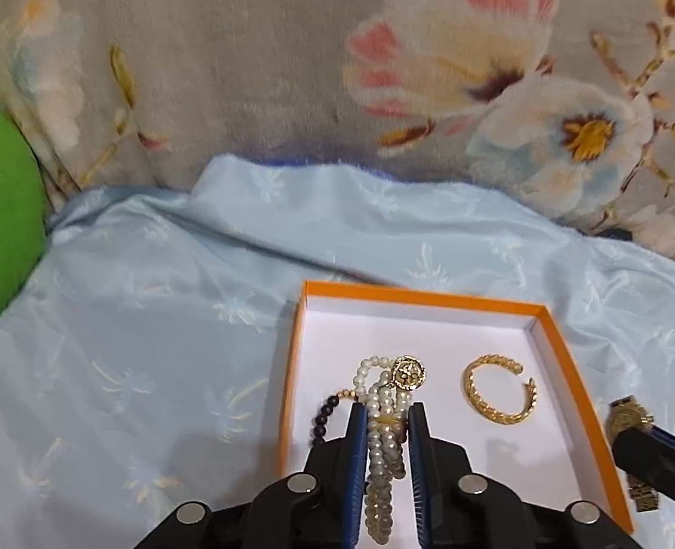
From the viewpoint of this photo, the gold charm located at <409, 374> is 4.9 inches away.
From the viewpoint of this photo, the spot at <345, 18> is 10.0 inches away.
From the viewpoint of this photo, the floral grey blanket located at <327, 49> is 11.0 inches away.
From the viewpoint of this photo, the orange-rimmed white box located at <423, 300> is 10.9 inches away.
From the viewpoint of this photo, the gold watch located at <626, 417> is 4.3 inches away.
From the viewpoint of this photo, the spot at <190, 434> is 7.7 inches away.
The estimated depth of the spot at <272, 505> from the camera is 2.7 inches.
